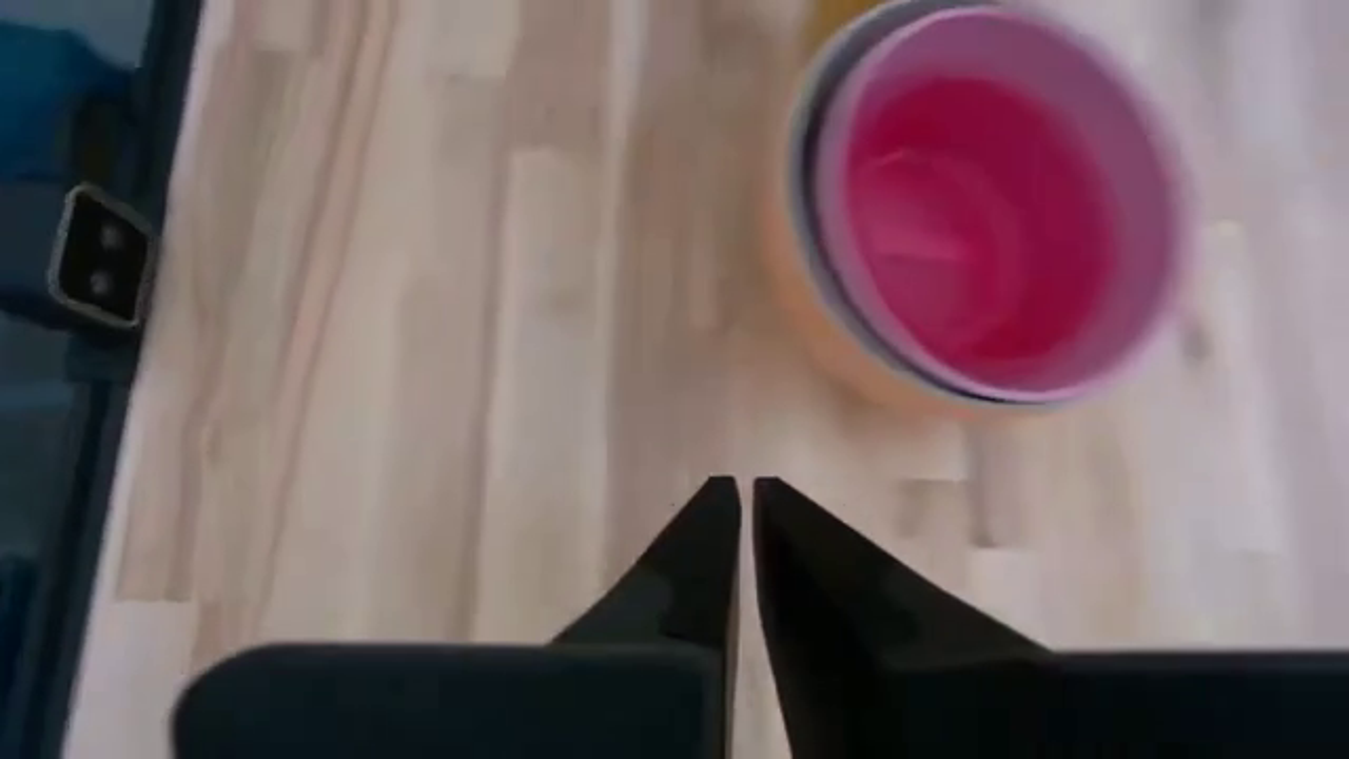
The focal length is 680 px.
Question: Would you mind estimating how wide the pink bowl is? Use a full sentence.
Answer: The real-world width of the pink bowl is close to 5.9 inches.

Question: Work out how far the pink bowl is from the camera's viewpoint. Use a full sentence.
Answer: From the lens, the pink bowl is about 12.4 inches away.

